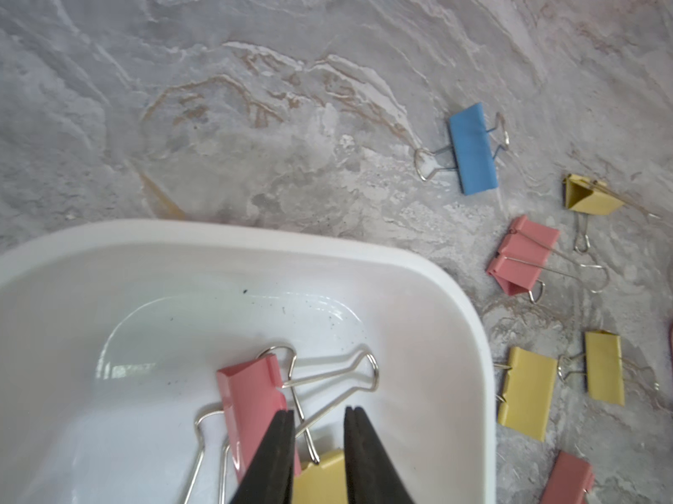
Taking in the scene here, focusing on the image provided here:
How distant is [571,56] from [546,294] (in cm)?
19.3

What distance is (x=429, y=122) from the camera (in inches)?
7.32

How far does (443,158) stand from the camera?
0.620ft

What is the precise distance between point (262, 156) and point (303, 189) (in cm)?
2.5

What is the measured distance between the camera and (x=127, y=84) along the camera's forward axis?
11.6 cm

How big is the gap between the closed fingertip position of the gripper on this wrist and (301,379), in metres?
0.05

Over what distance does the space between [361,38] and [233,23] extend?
0.237 feet

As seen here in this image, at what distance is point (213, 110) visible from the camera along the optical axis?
0.13m

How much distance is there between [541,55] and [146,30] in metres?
0.28

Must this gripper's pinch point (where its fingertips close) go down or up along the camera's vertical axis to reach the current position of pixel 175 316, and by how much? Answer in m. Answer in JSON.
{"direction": "up", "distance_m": 0.027}

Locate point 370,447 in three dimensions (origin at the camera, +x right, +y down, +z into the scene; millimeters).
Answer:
(8, 47, 72)

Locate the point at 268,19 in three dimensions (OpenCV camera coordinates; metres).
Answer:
(-0.035, -0.111, 0.144)

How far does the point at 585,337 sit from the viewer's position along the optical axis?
243 millimetres

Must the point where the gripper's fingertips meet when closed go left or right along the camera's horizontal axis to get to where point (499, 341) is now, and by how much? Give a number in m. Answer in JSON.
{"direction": "right", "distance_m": 0.118}

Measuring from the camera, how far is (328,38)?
0.520ft

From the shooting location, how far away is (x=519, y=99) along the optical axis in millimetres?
225

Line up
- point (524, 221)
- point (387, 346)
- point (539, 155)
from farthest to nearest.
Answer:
point (539, 155), point (524, 221), point (387, 346)

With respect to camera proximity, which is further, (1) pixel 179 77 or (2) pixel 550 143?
(2) pixel 550 143

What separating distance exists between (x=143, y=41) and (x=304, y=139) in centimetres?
7.9

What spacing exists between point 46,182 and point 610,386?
0.37 meters

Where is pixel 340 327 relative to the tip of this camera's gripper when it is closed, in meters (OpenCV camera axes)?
(0.007, -0.015, 0.055)

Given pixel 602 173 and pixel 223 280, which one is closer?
pixel 223 280

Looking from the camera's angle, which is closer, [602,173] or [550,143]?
[550,143]

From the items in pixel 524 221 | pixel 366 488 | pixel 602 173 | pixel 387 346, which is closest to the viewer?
pixel 366 488

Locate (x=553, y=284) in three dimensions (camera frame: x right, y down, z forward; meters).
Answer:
(0.168, 0.025, 0.232)

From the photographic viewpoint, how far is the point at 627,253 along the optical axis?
28.2 centimetres

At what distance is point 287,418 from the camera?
8.5 cm
